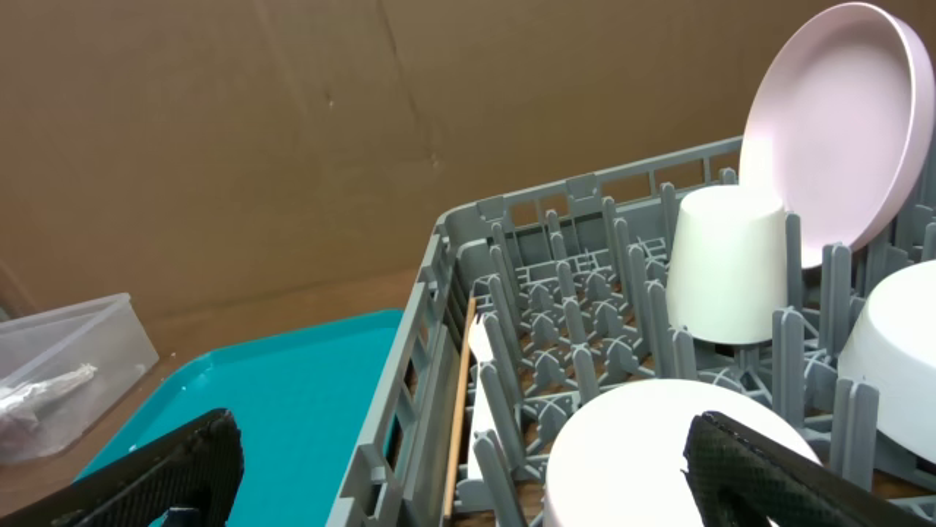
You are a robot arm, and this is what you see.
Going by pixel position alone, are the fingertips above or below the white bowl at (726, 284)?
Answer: Below.
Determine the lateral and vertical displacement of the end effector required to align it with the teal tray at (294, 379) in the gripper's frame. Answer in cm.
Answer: 17.9 cm to the left / 24.6 cm down.
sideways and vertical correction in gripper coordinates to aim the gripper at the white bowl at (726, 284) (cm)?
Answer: 15.6 cm to the right / 5.9 cm down.
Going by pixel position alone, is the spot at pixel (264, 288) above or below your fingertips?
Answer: Above.
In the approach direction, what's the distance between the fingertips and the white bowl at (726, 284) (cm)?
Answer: 18.1 cm.
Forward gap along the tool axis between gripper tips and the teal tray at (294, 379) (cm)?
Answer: 32.5 cm.
